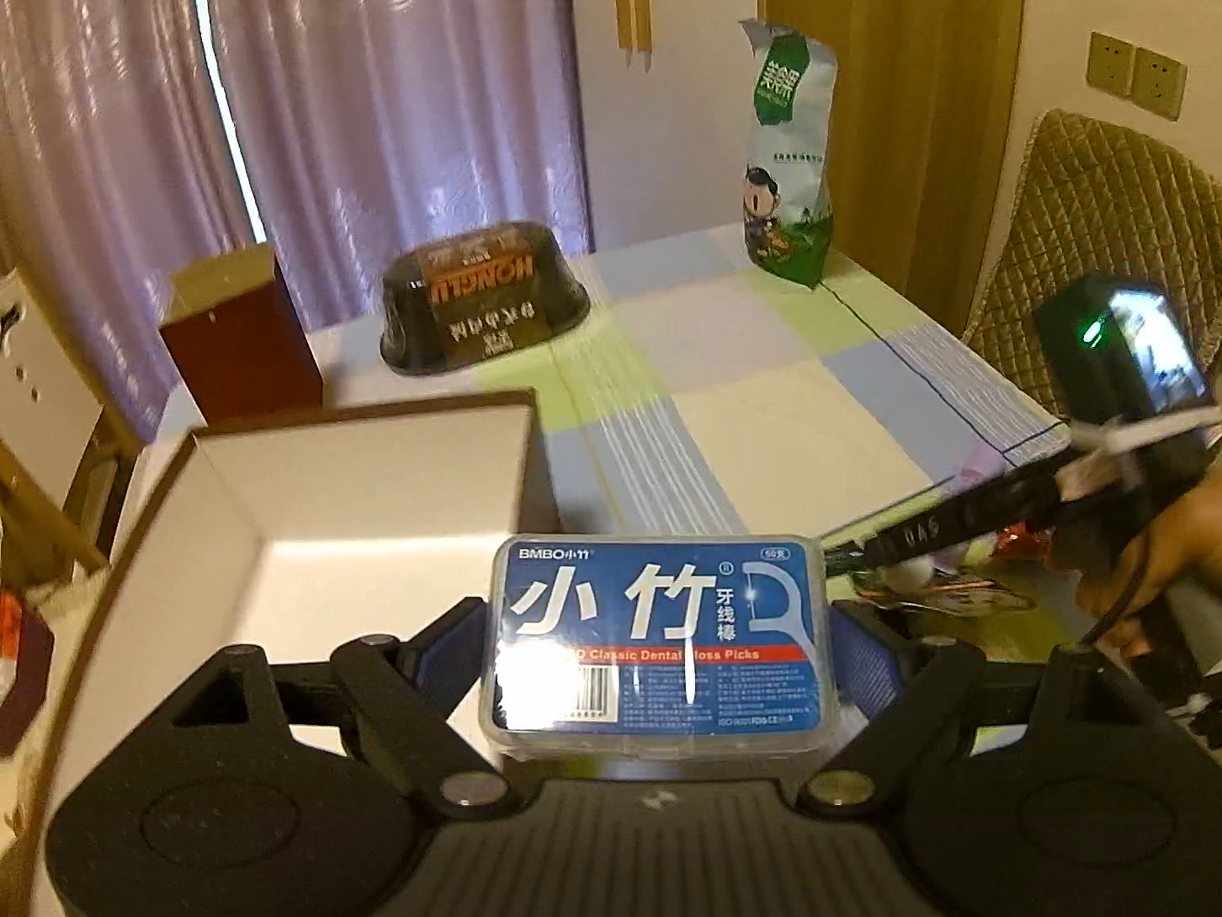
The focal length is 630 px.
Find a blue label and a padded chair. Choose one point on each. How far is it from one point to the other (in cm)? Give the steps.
Blue label: pixel (661, 642), depth ≈ 13.4 cm
Padded chair: pixel (1110, 254), depth ≈ 70.4 cm
Difference across the image ≈ 73.2 cm
Depth difference = 70.4 − 13.4 = 57.0 cm
Total distance = √(difference across the image² + depth difference²) = √(73.2² + 57.0²) = 92.8 cm
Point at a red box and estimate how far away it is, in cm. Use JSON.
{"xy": [240, 338], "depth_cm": 42.2}
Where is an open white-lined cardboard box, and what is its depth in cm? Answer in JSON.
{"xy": [353, 508], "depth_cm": 38.8}
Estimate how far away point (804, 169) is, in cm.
54.8
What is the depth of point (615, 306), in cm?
62.1
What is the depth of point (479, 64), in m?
1.187
